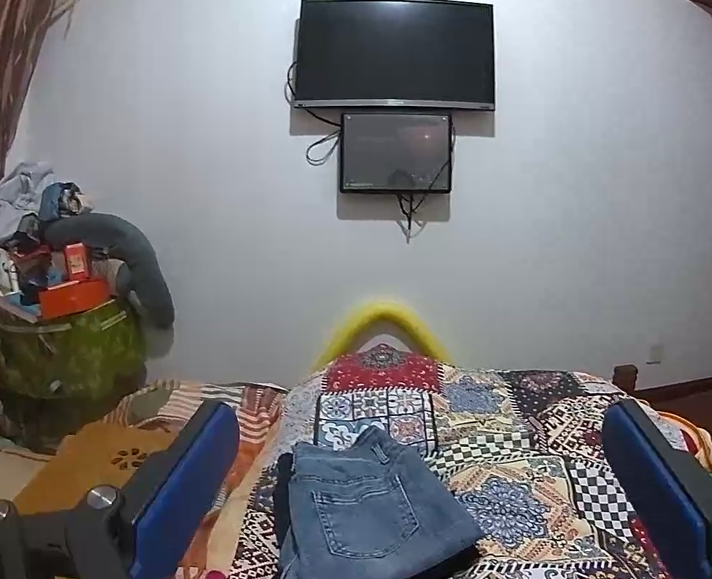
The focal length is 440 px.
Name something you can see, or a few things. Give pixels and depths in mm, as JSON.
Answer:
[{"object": "green cluttered bin", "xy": [61, 347], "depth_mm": 1219}, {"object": "TV", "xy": [393, 51], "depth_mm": 1397}]

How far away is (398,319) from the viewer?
1.638m

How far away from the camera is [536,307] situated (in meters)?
1.646

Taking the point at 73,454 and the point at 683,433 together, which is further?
the point at 73,454

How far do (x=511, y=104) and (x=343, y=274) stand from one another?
0.911 m

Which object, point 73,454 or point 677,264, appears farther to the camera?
point 677,264

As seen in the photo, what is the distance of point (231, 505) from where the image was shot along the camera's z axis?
61.0 centimetres

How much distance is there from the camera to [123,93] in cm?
150.0

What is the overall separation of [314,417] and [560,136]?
1.395m

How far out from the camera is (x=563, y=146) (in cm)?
150.7

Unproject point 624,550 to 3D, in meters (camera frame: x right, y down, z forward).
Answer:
(0.310, 0.324, 0.387)

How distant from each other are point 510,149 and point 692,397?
5.151ft

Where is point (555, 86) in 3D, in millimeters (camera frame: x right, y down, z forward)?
(761, -800, 1457)

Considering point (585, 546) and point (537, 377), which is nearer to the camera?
point (585, 546)

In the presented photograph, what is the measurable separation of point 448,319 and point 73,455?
4.449 ft

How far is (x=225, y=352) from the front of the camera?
169.8cm

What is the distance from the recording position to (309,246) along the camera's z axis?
161.3cm

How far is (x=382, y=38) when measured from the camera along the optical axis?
1.388 metres
